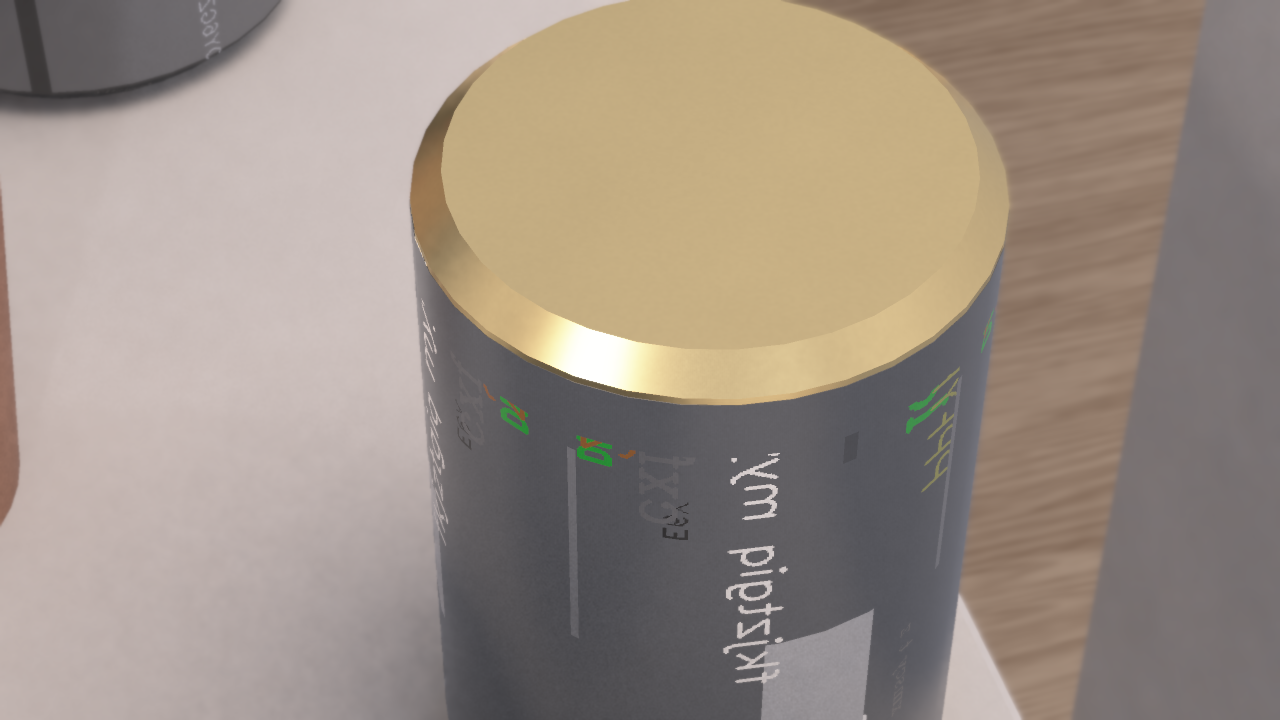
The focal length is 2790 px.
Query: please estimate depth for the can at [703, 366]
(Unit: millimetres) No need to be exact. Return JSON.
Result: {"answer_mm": 319}
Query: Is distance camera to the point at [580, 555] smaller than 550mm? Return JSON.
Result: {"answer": true}
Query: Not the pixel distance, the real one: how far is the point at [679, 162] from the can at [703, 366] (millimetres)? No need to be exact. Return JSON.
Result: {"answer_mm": 34}
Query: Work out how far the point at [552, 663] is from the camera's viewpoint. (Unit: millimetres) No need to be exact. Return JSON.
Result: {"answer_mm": 362}
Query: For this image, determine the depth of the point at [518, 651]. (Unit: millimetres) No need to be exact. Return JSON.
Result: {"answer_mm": 366}
